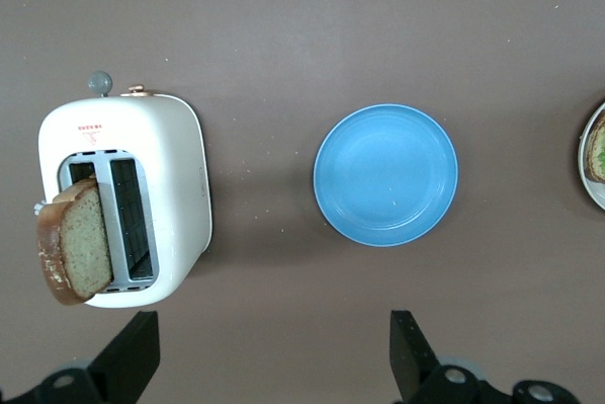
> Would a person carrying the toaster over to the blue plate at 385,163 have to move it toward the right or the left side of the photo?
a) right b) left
a)
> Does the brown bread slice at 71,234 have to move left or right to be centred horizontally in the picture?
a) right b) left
a)
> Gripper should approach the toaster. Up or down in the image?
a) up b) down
a)
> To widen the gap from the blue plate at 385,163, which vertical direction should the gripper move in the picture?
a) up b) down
b)
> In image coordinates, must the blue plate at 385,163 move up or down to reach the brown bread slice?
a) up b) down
b)
